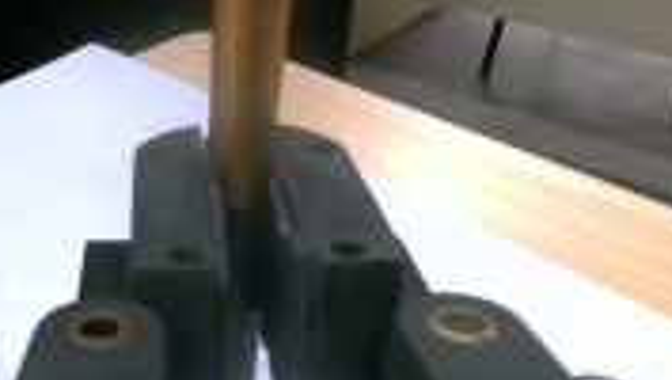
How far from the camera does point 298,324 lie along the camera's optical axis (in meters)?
0.08

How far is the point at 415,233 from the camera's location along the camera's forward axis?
1.351 feet

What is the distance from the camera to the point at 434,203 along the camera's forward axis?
1.532ft

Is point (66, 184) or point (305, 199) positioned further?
point (66, 184)

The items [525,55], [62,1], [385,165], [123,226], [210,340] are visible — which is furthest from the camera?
[525,55]

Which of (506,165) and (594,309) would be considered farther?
(506,165)

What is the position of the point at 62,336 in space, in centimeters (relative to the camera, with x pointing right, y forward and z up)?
(-2.3, 6.6, -1.2)

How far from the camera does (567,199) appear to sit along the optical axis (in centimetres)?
47.1

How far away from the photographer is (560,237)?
17.48 inches

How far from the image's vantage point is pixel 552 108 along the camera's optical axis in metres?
1.91

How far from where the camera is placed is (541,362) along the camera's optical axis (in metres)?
0.07

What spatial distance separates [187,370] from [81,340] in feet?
0.05

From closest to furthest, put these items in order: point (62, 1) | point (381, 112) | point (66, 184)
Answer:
point (66, 184)
point (381, 112)
point (62, 1)

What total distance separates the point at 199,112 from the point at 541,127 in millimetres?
1423

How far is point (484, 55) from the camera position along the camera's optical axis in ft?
6.95

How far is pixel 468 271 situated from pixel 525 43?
1856 mm

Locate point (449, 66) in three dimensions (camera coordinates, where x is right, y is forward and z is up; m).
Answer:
(0.264, 2.080, 0.300)

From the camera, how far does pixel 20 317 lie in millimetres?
360

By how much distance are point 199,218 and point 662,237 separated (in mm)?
400

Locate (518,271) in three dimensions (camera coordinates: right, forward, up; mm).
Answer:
(78, 391, -35)

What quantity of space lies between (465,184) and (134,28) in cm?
69.6
